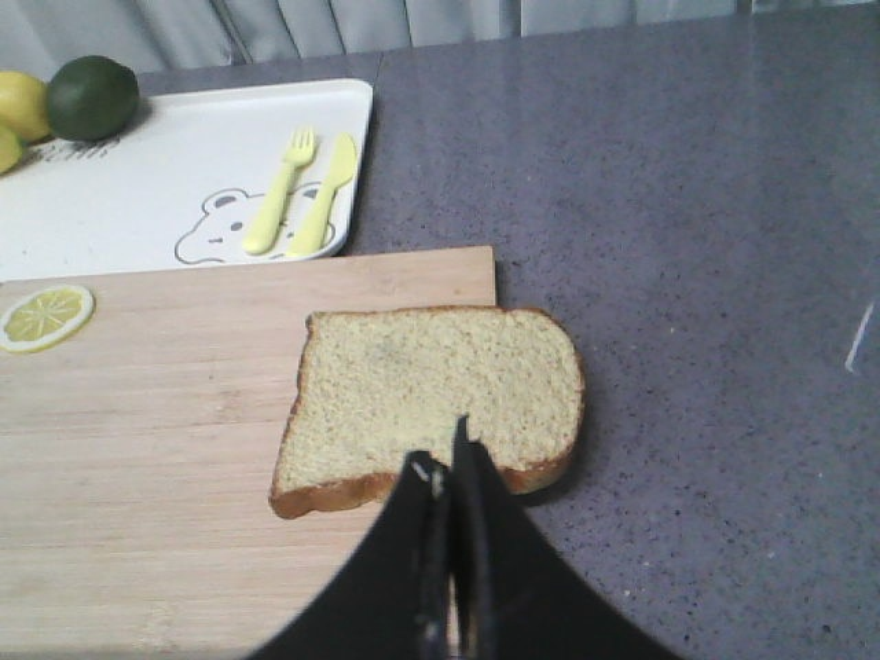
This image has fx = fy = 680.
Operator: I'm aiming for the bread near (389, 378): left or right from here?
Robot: left
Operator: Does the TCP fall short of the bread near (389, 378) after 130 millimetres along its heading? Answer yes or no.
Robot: yes
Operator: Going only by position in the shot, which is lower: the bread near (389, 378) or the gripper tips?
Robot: the gripper tips
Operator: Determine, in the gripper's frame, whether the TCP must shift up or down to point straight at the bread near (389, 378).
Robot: down
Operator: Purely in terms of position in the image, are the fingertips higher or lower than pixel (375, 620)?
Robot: higher
